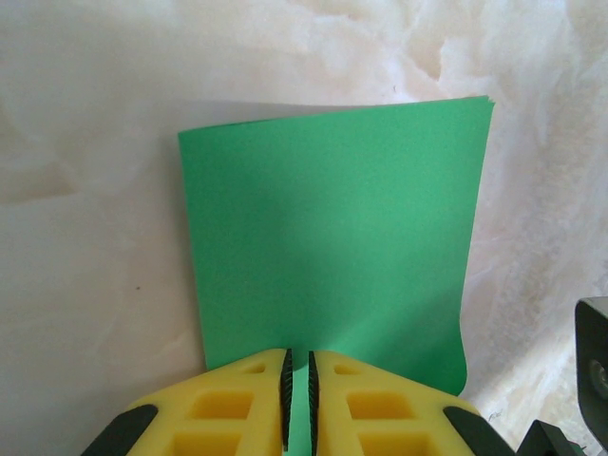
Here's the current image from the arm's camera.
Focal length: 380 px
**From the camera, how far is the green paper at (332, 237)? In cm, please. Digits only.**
8.8

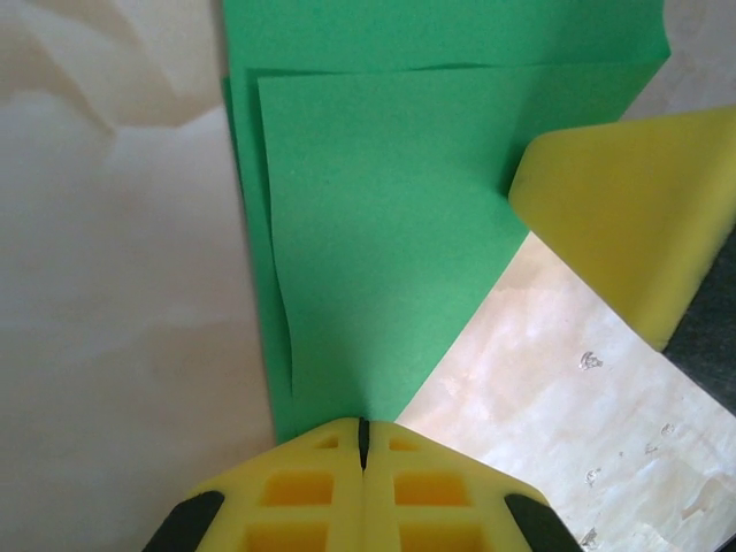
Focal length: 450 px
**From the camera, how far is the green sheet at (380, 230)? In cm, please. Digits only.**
7.9

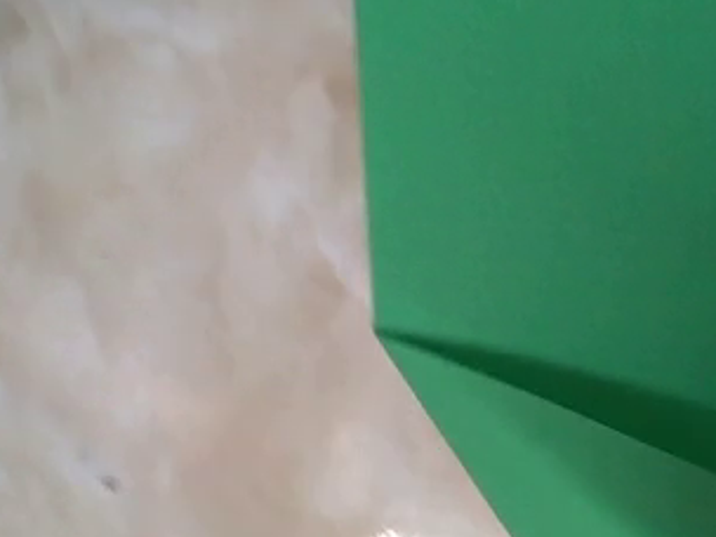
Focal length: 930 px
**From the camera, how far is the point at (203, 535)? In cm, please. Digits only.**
19.7

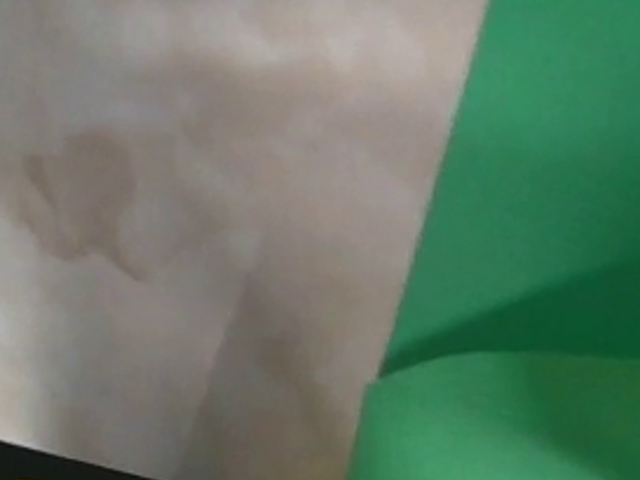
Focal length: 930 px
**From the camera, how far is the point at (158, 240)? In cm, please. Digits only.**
16.5

